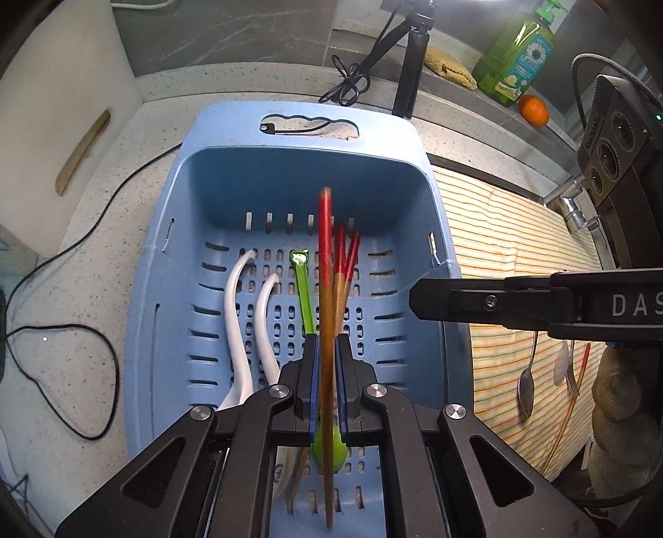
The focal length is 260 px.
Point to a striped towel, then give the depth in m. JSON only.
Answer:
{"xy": [506, 248], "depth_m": 0.229}

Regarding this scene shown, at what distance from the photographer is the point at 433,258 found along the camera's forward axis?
15.3cm

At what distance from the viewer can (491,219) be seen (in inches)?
9.41

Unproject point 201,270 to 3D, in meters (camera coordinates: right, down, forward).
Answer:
(-0.097, -0.004, 0.178)

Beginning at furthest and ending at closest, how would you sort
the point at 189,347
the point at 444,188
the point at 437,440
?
the point at 444,188 → the point at 189,347 → the point at 437,440

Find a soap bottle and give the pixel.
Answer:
[518,54]

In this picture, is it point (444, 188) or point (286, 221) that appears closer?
point (286, 221)

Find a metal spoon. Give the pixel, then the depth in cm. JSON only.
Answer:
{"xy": [526, 385], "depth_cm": 17.8}

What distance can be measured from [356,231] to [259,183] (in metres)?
0.092

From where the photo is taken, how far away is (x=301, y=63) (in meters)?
0.262

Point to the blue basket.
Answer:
(290,133)

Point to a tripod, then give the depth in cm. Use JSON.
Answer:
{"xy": [408, 83], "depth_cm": 22.8}

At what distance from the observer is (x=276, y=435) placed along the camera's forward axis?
0.214ft

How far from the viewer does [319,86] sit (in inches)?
11.54

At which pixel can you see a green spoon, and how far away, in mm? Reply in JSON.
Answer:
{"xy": [305, 298], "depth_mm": 192}

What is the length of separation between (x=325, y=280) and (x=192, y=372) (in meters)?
0.117

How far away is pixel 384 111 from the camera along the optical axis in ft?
1.073

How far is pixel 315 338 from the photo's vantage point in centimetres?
11.4

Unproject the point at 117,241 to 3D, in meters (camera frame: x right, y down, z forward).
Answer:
(-0.204, -0.034, 0.182)

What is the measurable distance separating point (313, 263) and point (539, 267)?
27.8 cm

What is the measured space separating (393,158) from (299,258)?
0.347 ft

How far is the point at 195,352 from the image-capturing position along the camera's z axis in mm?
157

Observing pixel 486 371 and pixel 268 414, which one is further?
pixel 486 371
